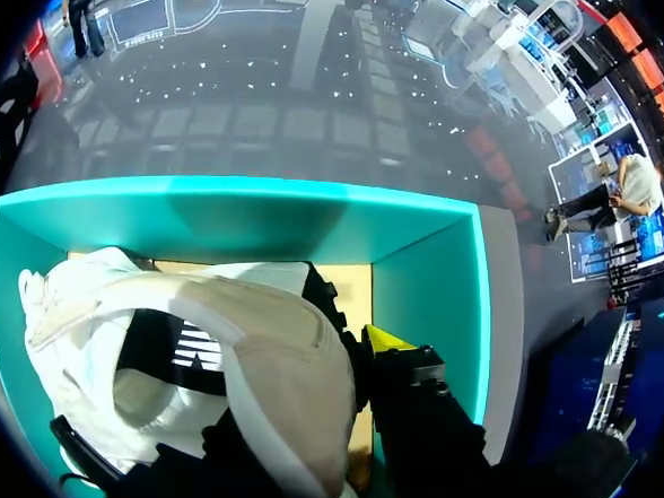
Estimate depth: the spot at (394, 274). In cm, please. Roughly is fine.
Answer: 18 cm
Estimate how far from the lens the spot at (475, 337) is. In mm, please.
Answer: 95 mm
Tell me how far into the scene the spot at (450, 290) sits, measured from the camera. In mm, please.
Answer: 118 mm
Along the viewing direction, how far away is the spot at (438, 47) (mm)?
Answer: 399 mm
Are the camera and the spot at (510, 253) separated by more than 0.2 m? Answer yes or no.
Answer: yes
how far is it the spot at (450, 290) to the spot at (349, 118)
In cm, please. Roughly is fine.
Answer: 25 cm
